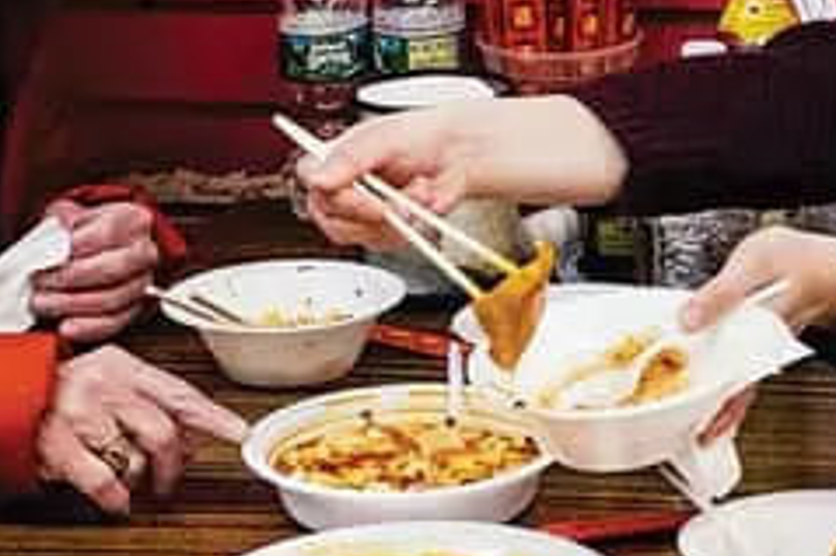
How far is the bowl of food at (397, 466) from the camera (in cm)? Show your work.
Edge pixels: (244, 465), (546, 451)
True size: about 26.0 cm
Apparent size = sqrt((546 - 244)^2 + (465 - 451)^2) = 302 px
Focal length: about 2340 px
Distance from the camera = focal length * true size / apparent size = 2340 * 26.0 / 302 = 201.5 cm
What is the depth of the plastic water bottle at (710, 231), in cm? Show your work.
Edge pixels: (727, 44), (683, 289)
True size: about 27.4 cm
Apparent size = sqrt((727 - 683)^2 + (289 - 44)^2) = 249 px
Distance from the camera = focal length * true size / apparent size = 2340 * 27.4 / 249 = 257.5 cm
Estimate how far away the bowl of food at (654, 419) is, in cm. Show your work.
Edge pixels: (474, 358), (809, 355)
True size: about 28.8 cm
Apparent size = sqrt((809 - 474)^2 + (358 - 355)^2) = 335 px
Distance from the camera = focal length * true size / apparent size = 2340 * 28.8 / 335 = 201.2 cm
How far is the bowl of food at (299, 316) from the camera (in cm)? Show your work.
Edge pixels: (160, 299), (405, 299)
True size: about 24.6 cm
Apparent size = 405 - 160 = 245 px
Distance from the camera = focal length * true size / apparent size = 2340 * 24.6 / 245 = 235.0 cm
